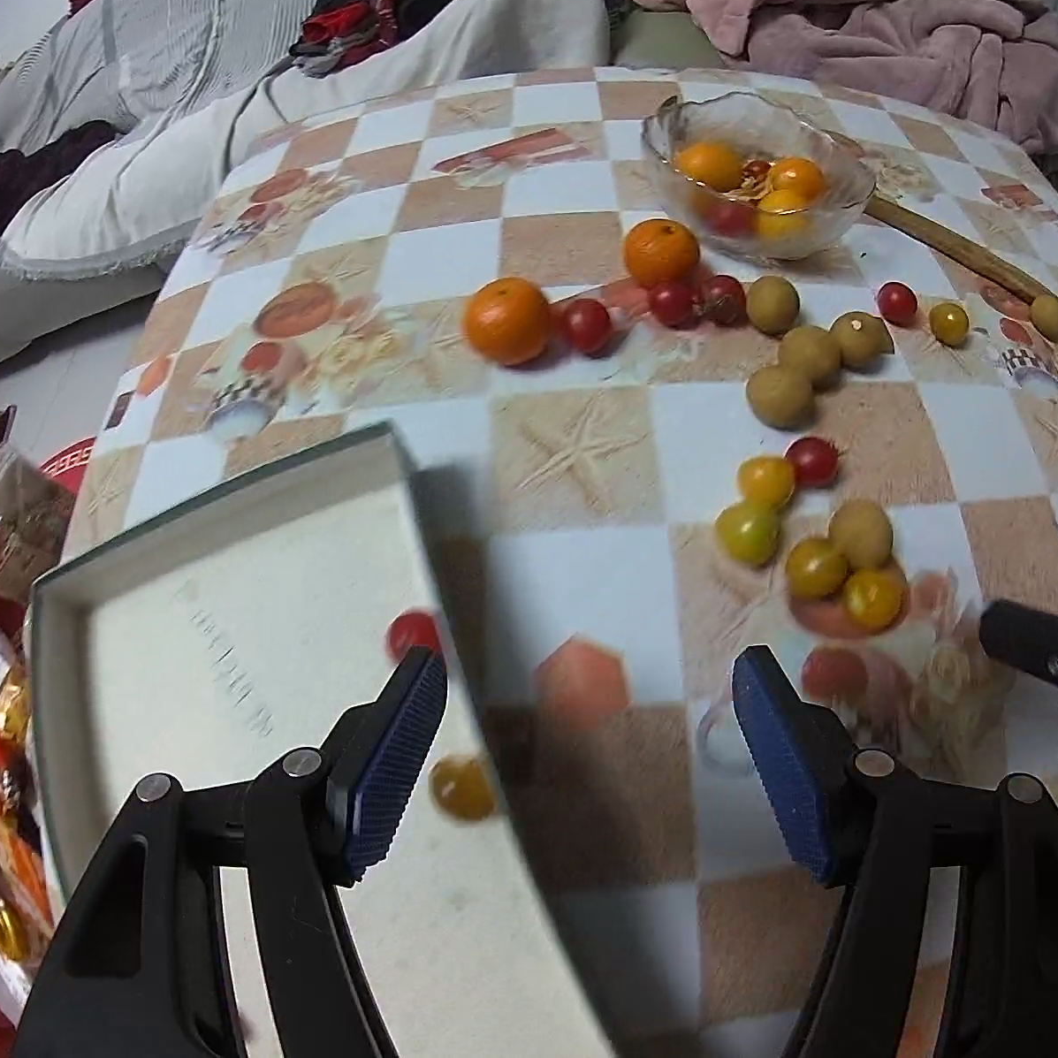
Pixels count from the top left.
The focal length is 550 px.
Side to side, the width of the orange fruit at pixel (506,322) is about 0.036 metres.
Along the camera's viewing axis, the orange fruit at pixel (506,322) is 0.206 metres out.
